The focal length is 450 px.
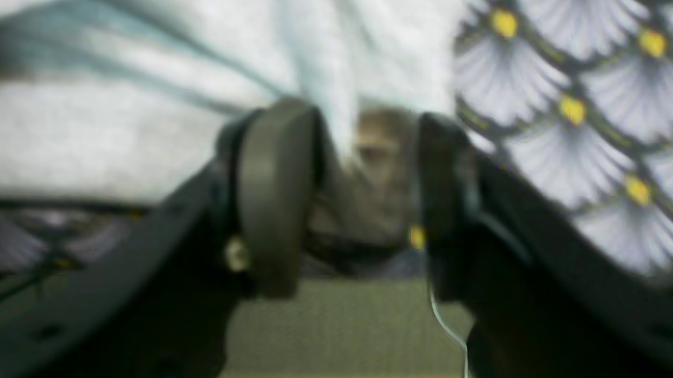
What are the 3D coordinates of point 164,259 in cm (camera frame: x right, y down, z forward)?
(-2.7, 1.1, 7.2)

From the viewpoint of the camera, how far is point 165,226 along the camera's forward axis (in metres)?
0.081

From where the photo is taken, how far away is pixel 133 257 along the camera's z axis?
2.93 inches

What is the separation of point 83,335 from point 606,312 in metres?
0.066

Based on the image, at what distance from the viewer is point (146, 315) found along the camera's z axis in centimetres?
6.7

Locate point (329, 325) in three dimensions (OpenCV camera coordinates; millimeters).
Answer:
(-13, 270, 903)

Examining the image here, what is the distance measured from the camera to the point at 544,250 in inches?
2.72

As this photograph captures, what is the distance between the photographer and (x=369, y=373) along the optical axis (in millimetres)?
919

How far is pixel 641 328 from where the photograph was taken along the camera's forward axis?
54 mm

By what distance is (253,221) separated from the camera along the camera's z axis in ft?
0.270

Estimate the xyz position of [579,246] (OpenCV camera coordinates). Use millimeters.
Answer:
(39, 9, 70)

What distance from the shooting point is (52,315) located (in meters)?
0.063

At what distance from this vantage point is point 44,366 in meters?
0.053
